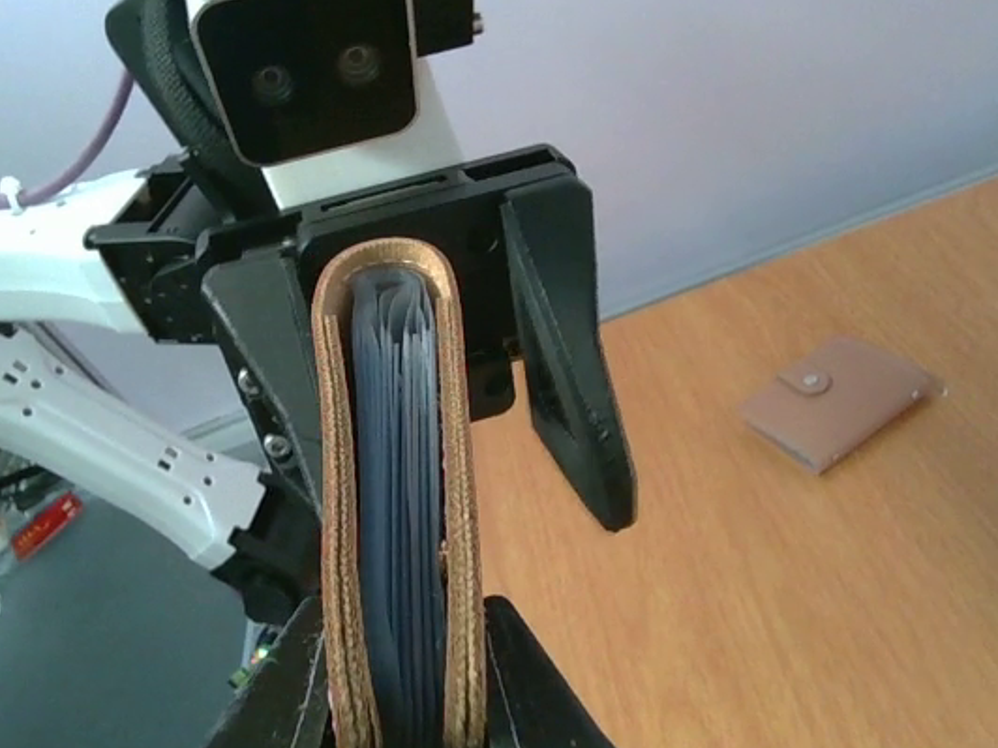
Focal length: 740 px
1. distance the wallet at (828, 402) and the leather at (353, 702)
Options: 101cm | 55cm | 184cm
55cm
2. What is the longest dimension of the wallet at (828, 402)?
Options: 22cm | 11cm
11cm
3. How far back from the lens is the wallet at (828, 402)?
Options: 22cm | 52cm | 34cm
52cm
